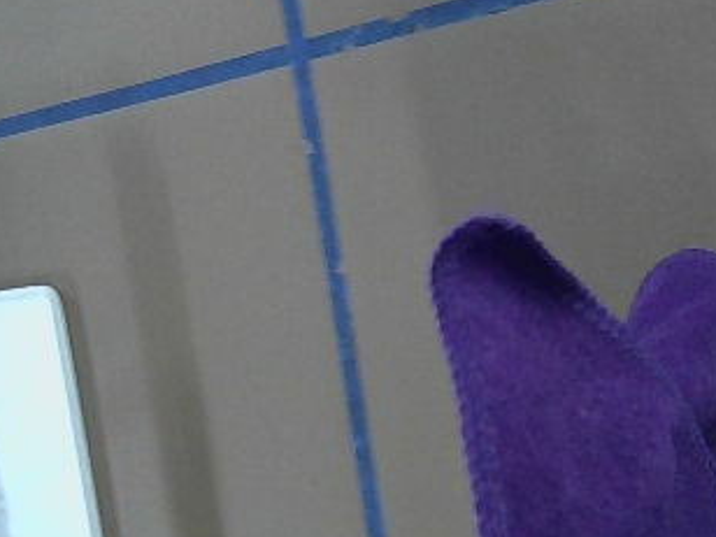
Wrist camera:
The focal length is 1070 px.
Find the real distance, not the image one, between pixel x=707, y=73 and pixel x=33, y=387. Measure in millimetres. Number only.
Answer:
359
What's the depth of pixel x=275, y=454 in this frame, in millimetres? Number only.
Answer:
507
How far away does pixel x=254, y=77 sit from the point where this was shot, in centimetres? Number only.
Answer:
48.8
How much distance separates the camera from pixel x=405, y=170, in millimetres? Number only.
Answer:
467
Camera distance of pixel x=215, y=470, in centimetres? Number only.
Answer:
52.4
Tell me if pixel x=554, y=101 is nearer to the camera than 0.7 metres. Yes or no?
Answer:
Yes
